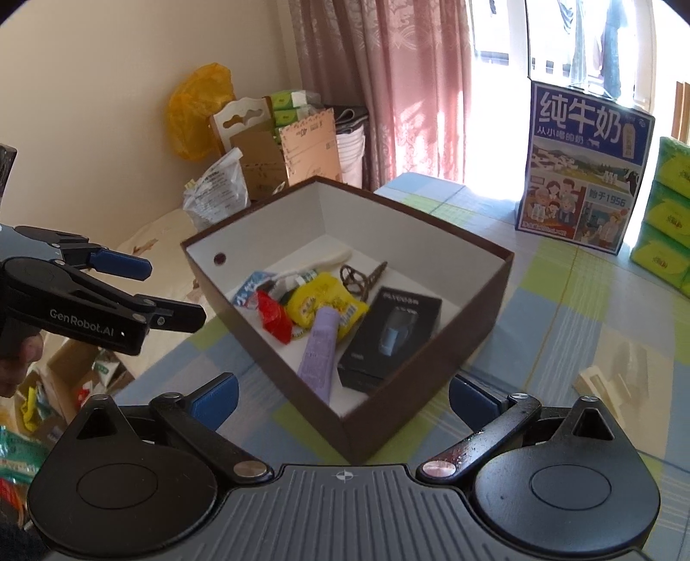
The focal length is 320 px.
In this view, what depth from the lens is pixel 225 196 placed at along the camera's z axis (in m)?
1.10

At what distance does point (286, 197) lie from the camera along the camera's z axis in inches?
18.81

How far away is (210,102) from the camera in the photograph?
3.841 feet

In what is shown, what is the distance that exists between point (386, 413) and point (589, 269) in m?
0.45

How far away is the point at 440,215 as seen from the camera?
0.58 metres

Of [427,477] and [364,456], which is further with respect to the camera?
[364,456]

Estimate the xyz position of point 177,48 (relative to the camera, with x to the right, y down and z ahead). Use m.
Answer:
(-0.844, -1.271, 1.095)

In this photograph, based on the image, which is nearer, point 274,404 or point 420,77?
point 274,404

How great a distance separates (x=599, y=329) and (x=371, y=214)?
0.37 meters

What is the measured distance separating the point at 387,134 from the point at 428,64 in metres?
0.44

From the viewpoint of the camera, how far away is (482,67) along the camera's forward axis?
1.09 metres

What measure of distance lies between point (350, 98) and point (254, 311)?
1.61 metres

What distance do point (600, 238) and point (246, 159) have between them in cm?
118.3

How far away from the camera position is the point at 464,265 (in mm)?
363

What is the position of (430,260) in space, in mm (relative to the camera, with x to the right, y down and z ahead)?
(112, -50, 406)

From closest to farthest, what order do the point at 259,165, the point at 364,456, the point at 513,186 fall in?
1. the point at 364,456
2. the point at 259,165
3. the point at 513,186

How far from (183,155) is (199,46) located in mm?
644

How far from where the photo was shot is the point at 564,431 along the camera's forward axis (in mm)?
62

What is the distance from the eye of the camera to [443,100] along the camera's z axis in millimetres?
1247

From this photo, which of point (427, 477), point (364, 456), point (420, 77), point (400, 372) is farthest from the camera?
point (420, 77)

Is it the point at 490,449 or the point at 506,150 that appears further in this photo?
the point at 506,150

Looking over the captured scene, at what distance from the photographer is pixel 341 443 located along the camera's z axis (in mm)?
246

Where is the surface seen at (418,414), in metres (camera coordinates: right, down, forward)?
(0.078, 0.118, 0.315)
